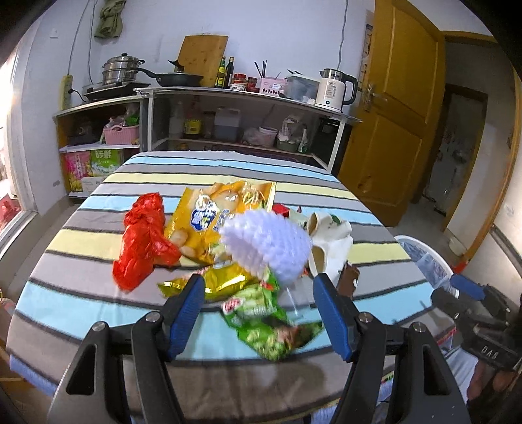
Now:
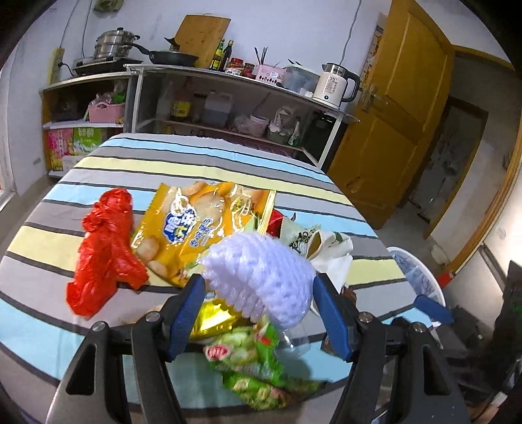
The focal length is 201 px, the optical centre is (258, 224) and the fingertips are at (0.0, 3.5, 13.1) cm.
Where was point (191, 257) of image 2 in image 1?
[214, 239]
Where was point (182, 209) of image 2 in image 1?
[205, 205]
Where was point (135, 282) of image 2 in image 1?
[170, 259]
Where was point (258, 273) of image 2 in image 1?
[258, 236]
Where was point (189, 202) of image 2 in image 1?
[210, 199]
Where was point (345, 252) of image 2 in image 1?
[345, 234]
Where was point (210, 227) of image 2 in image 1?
[228, 215]
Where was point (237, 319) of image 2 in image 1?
[248, 280]
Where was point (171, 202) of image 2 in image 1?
[196, 200]
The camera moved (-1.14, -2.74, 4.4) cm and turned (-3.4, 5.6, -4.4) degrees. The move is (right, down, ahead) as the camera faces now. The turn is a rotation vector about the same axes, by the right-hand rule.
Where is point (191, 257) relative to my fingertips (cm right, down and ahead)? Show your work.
In image 1: (214, 239)
Lens distortion: small
Corrected for the turn = (214, 239) rotated by (3.4, -5.6, 4.4) degrees = (192, 223)
Disparity in y = 223 - 257 = -34 px
Pixels from centre = 223 - 224 = -1 px
Depth = (focal length * move down - pixels from centre * move ahead) / disparity = (201 * (-2.74) - (-1) * 4.4) / (-34) = (-550.74 - (-4.4)) / (-34) = -546.34 / (-34) = 16.1 cm
Right of the camera: about -5.6 cm
Down from the camera: about 2.8 cm
From the fingertips = (right, down, depth) - fingertips = (-5.6, 2.8, 16.1) - (0.0, 3.5, 13.1) = (-5.6, -0.7, 3.0) cm
Would the fingertips close on that exact spot? no
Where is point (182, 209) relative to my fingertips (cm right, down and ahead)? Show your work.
In image 1: (205, 205)
Lens distortion: small
Corrected for the turn = (205, 205) rotated by (3.4, -5.6, 4.4) degrees = (185, 187)
Disparity in y = 187 - 209 = -22 px
Pixels from centre = 187 - 224 = -37 px
Depth = (focal length * move down - pixels from centre * move ahead) / disparity = (201 * (-2.74) - (-37) * 4.4) / (-22) = (-550.74 - (-162.8)) / (-22) = -387.94 / (-22) = 17.6 cm
Right of the camera: about -7.0 cm
Down from the camera: about -1.3 cm
From the fingertips = (right, down, depth) - fingertips = (-7.0, -1.3, 17.6) - (0.0, 3.5, 13.1) = (-7.0, -4.8, 4.5) cm
Would the fingertips close on that exact spot? no
